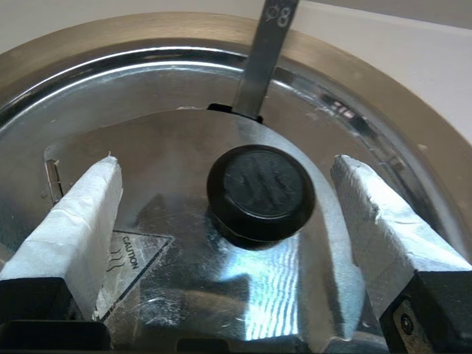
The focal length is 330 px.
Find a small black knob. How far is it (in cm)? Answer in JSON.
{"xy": [259, 182], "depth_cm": 12.4}
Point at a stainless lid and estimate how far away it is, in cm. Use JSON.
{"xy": [107, 87], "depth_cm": 18.1}
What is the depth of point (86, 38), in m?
0.194
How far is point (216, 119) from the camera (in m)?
0.168
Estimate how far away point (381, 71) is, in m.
0.203
